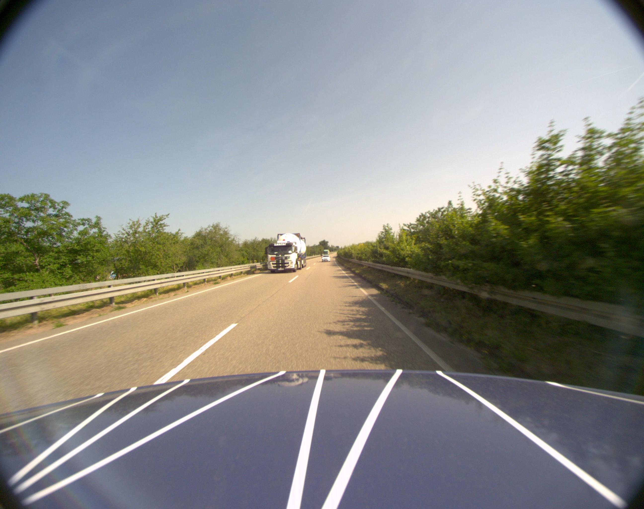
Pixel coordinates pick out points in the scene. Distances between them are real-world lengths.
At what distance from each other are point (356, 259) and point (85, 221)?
34.2 meters

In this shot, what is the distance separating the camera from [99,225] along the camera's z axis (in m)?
29.5

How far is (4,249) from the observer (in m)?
22.8

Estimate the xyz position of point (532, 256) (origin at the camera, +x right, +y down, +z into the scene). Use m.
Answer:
(2.80, -0.01, 3.03)

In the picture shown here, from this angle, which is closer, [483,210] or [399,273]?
[483,210]

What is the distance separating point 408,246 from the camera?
10.0m

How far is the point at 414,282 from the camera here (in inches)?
311

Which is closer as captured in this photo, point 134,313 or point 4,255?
point 134,313

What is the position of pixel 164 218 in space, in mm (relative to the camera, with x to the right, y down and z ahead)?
(-20583, -4957, 29330)

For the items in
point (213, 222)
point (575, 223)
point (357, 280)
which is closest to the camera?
point (575, 223)

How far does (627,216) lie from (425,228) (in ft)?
124

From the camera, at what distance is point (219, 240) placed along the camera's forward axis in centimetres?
5020

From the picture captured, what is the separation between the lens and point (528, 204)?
4.01 meters

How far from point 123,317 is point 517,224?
9.87 meters

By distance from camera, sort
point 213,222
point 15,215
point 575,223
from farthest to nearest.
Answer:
point 213,222, point 15,215, point 575,223

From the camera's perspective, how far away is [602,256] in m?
2.37

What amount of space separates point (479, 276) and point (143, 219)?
120ft

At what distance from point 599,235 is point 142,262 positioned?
3597 cm

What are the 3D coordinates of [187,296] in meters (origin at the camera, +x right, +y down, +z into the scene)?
(-6.12, 1.76, 10.22)

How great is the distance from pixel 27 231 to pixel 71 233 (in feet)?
11.3

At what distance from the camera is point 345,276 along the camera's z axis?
53.5 ft

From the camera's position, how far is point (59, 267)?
26.9 m

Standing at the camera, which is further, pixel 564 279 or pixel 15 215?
pixel 15 215
